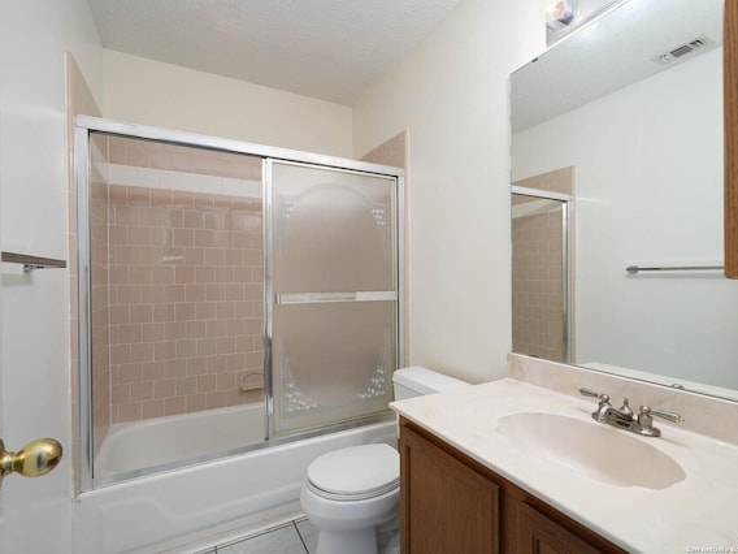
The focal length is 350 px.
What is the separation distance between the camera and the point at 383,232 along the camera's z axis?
2.14 meters

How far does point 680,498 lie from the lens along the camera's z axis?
631 millimetres

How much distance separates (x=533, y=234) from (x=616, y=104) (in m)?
0.50

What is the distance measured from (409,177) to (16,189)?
5.61ft

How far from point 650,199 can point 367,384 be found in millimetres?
1618

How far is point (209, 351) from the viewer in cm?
246

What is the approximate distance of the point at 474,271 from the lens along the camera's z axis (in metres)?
1.64

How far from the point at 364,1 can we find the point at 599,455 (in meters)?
2.11

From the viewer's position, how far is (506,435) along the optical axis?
101 cm

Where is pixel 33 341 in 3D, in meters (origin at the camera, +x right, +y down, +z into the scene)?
(-1.01, 0.20, 1.09)

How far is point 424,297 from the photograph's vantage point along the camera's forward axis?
2.02m

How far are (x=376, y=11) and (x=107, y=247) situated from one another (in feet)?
6.73

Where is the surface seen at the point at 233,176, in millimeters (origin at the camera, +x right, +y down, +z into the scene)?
(-962, -718, 2520)

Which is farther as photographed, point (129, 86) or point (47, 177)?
point (129, 86)

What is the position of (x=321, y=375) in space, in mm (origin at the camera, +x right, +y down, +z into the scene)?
(-255, 542, 1923)

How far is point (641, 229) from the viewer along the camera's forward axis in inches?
41.2

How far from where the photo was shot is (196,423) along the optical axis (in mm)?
2395

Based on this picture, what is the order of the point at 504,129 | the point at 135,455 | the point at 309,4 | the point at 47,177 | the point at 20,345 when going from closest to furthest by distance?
1. the point at 20,345
2. the point at 47,177
3. the point at 504,129
4. the point at 309,4
5. the point at 135,455

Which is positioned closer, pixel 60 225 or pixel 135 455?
pixel 60 225

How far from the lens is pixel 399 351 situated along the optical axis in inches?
85.1

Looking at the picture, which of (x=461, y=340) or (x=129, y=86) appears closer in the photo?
(x=461, y=340)

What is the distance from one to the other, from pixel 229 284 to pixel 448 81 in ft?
6.28

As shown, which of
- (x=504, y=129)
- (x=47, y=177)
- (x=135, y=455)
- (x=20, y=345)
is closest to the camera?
(x=20, y=345)
